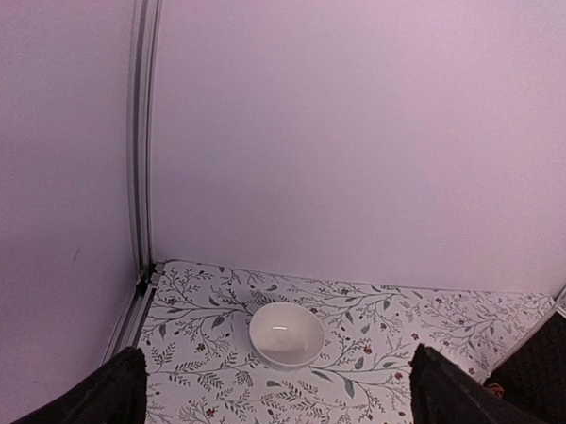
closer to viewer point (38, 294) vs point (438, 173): Point (38, 294).
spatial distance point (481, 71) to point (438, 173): 20 cm.
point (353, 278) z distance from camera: 66 cm.
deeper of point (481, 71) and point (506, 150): Point (506, 150).
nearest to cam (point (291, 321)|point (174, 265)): Point (291, 321).
